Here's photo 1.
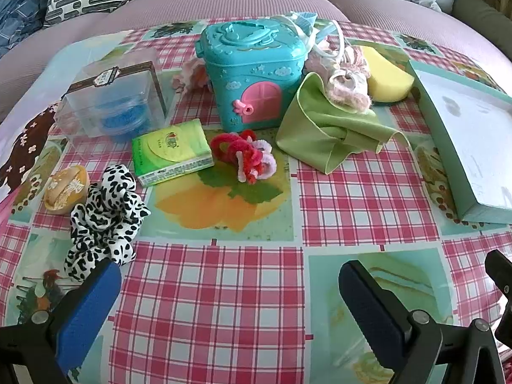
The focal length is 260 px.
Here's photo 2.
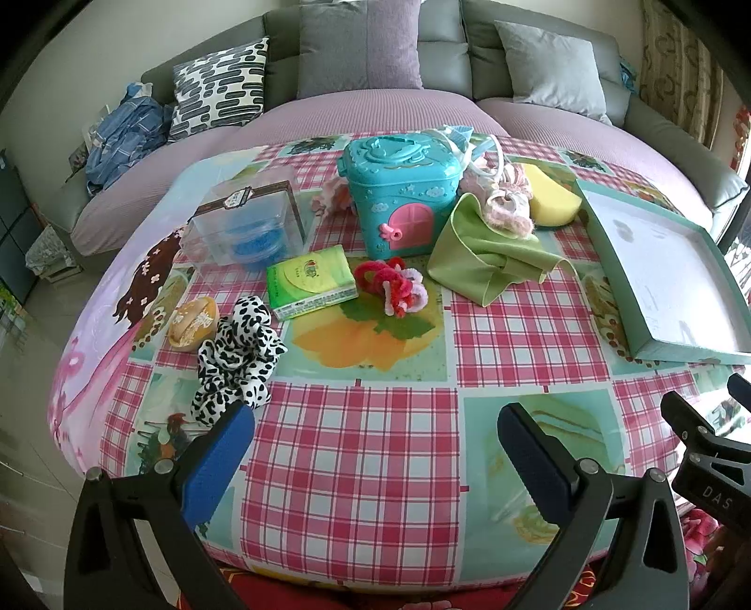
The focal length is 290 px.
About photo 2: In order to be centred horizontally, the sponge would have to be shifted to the left.
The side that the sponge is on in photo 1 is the right.
